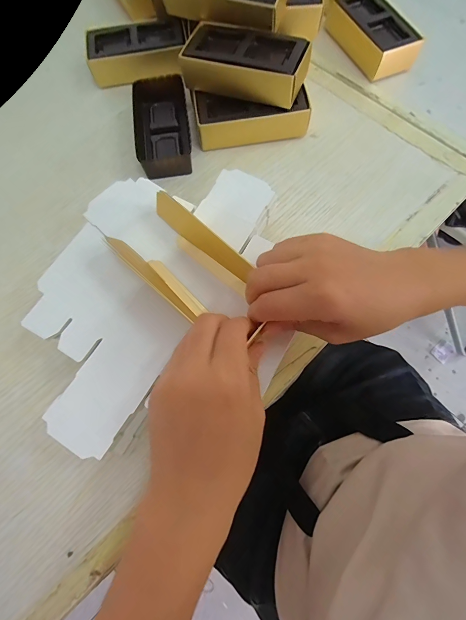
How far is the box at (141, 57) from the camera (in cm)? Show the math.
Endpoints: (86, 57), (185, 43)
True size ≈ 11.8 cm
Size in pixels = √((185 − 86)² + (57 − 43)²) = 100 px
Focal length ≈ 300 px
Depth = focal length × true size / size in pixels = 300 × 11.8 / 100 = 35.4 cm
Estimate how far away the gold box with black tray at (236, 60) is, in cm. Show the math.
Endpoints: (180, 51), (305, 78)
True size ≈ 12.5 cm
Size in pixels = √((305 − 180)² + (78 − 51)²) = 128 px
Depth = focal length × true size / size in pixels = 300 × 12.5 / 128 = 29.3 cm
